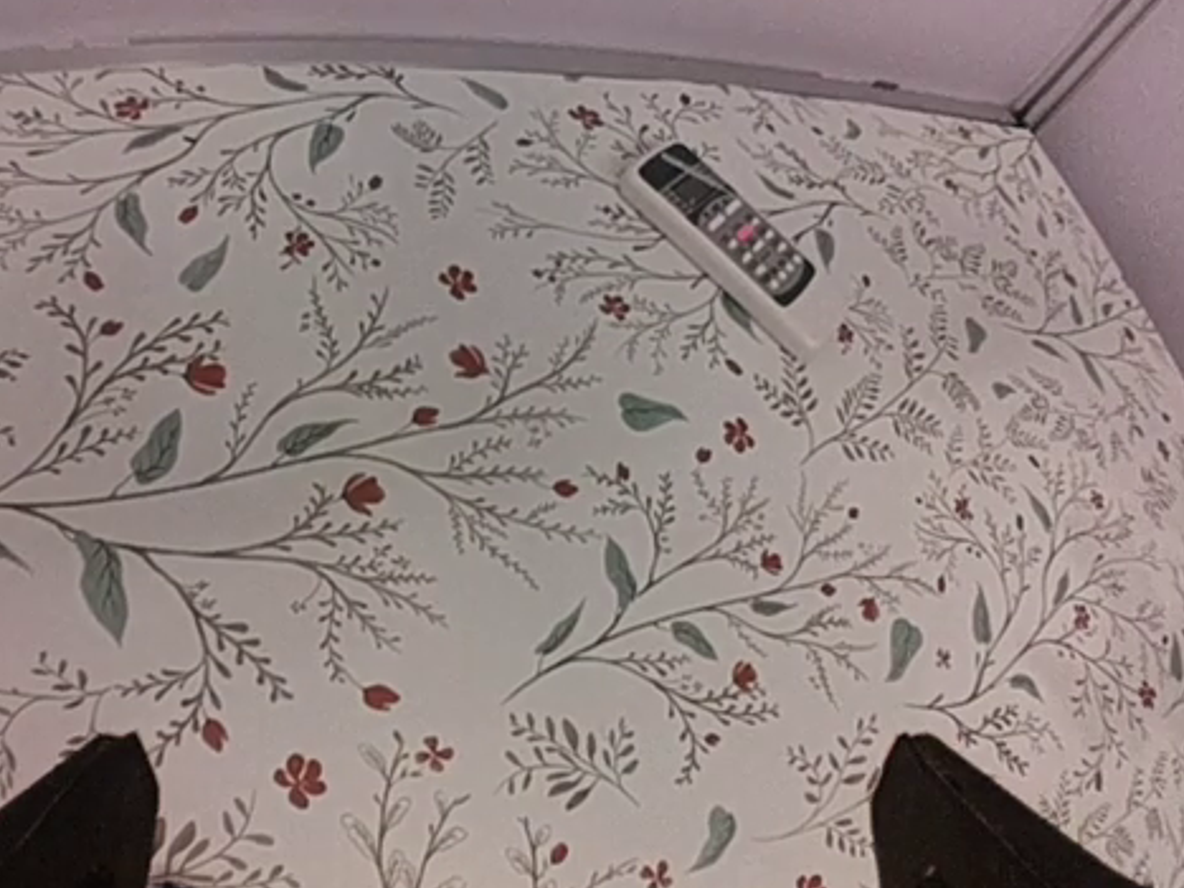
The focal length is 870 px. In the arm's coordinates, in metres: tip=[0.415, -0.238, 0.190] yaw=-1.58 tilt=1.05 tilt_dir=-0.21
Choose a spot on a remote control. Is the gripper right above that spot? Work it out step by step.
Remote control: pixel (675, 189)
Where the gripper would land: (319, 829)
Error right in the picture ≈ 0.143 m
Error up in the picture ≈ 0.297 m
Picture right, in the arm's axes = (cos(yaw), sin(yaw)) = (cos(-1.58), sin(-1.58)) = (-0.009, -1.000)
Picture up, in the arm's axes = (-sin(yaw), cos(yaw)) = (1.000, -0.009)
Move = error right · picture right + error up · picture up = 0.143 · (-0.009, -1.000) + 0.297 · (1.000, -0.009) = (0.296, -0.146) m
New position = tip + move = (0.415, -0.238) + (0.296, -0.146) = (0.711, -0.384) m
Length of the move = √(0.296² + (-0.146)²) = 0.330 m
Lined up (within 0.02 m)? 0.330 ≥ 0.02, so no
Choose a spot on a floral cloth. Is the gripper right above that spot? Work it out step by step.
Floral cloth: pixel (275, 419)
Where the gripper would land: (319, 829)
Error right in the picture ≈ -0.029 m
Error up in the picture ≈ 0.144 m
Picture right, in the arm's axes = (cos(yaw), sin(yaw)) = (cos(-1.58), sin(-1.58)) = (-0.009, -1.000)
Picture up, in the arm's axes = (-sin(yaw), cos(yaw)) = (1.000, -0.009)
Move = error right · picture right + error up · picture up = -0.029 · (-0.009, -1.000) + 0.144 · (1.000, -0.009) = (0.144, 0.028) m
New position = tip + move = (0.415, -0.238) + (0.144, 0.028) = (0.559, -0.210) m
Length of the move = √(0.144² + 0.028²) = 0.147 m
Lined up (within 0.02 m)? 0.147 ≥ 0.02, so no
